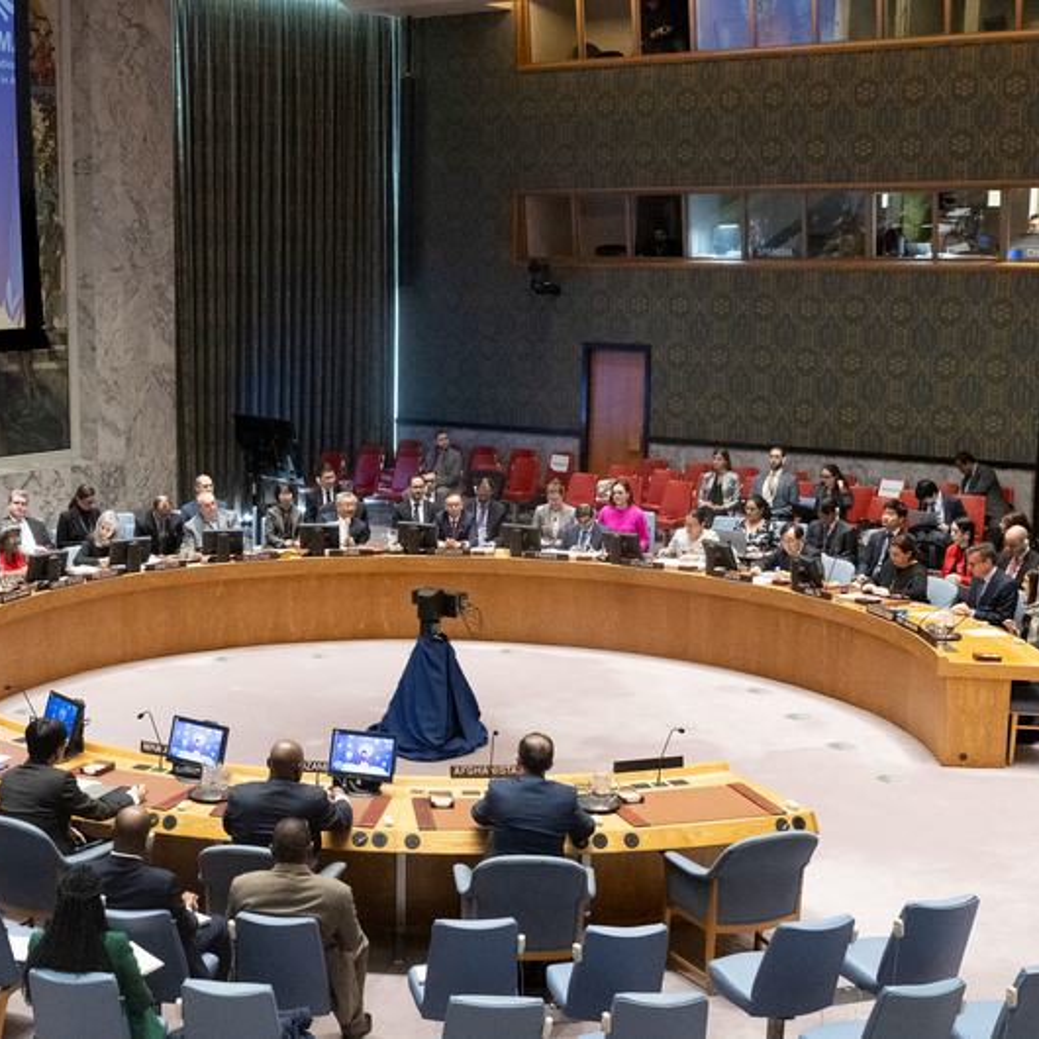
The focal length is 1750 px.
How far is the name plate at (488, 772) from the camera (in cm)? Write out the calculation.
Endpoints: (448, 771), (520, 772)
Real size ≈ 33.0 cm
Size in pixels = √((520 − 448)² + (772 − 771)²) = 72 px
Depth = focal length × real size / size in pixels = 1750 × 33.0 / 72 = 802.1 cm
